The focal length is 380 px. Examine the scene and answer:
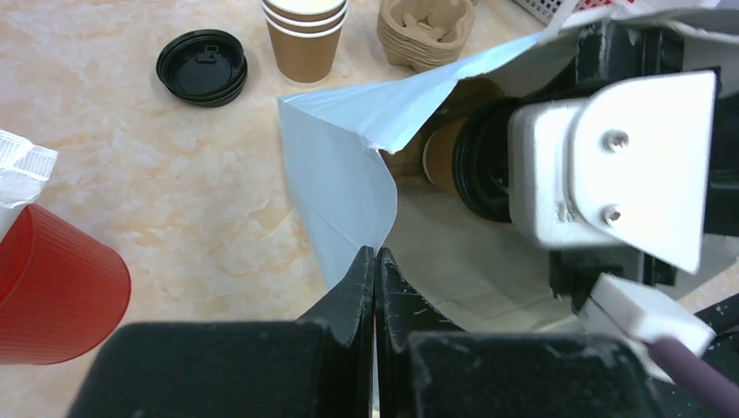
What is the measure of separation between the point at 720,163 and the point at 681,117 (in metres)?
0.06

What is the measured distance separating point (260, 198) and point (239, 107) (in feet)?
0.38

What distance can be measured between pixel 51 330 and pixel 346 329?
28.5cm

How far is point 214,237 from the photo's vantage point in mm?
365

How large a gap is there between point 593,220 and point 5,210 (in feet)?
0.56

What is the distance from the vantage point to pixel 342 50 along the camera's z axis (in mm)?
482

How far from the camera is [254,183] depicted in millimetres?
393

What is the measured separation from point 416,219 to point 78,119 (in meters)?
0.36

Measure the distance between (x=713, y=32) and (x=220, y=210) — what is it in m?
0.38

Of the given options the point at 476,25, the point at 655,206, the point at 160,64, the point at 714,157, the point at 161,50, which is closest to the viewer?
the point at 655,206

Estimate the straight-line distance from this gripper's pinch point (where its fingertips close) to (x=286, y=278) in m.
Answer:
0.23

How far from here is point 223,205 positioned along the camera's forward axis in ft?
1.24

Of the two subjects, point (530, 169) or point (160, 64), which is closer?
point (530, 169)

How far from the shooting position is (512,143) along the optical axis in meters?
0.12

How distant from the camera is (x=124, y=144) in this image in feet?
1.26

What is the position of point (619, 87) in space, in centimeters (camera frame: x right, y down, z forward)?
(6.2, -3.1, 9.4)

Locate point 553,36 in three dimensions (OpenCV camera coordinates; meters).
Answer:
(0.075, -0.073, 0.157)

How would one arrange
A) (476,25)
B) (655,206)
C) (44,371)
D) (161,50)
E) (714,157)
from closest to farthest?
(655,206) → (714,157) → (44,371) → (161,50) → (476,25)

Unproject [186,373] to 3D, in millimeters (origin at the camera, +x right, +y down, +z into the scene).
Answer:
(-16, 13, 31)

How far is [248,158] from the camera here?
0.40 metres

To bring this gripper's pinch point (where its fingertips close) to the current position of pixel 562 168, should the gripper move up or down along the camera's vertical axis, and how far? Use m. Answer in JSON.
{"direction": "up", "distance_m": 0.030}

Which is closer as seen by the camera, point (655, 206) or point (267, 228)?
point (655, 206)

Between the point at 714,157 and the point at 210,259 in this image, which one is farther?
the point at 210,259

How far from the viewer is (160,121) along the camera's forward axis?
1.321ft

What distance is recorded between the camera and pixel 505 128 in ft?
0.81

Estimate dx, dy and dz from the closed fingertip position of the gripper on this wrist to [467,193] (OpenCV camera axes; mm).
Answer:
(63, -30, 108)

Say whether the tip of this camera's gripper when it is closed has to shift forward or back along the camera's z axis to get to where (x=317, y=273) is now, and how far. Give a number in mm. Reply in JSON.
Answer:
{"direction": "forward", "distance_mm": 219}
